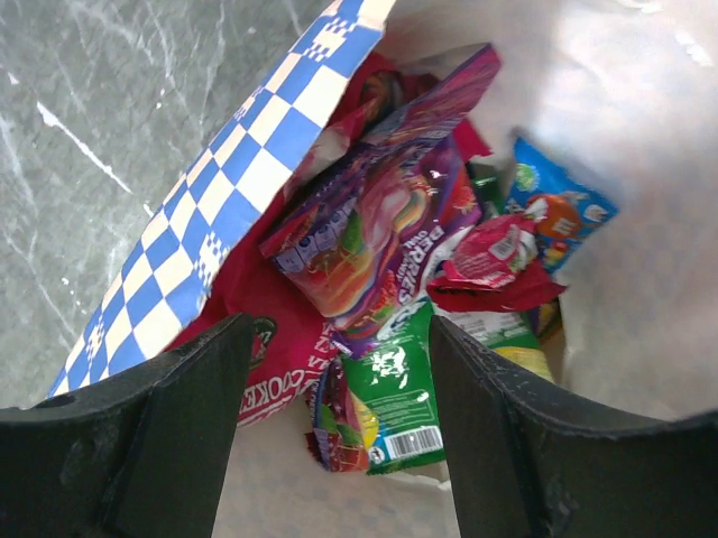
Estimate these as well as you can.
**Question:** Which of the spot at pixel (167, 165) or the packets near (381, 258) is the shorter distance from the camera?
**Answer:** The packets near (381, 258) is closest.

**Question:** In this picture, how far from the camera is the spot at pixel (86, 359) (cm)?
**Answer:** Maybe 12.6 centimetres.

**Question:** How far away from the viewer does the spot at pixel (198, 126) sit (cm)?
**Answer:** Roughly 34.7 centimetres.

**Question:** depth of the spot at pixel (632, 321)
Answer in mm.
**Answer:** I'd say 229 millimetres.

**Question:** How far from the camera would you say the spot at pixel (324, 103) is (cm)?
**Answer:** 9.6 centimetres or so.

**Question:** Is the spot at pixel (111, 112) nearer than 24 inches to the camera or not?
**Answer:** Yes.

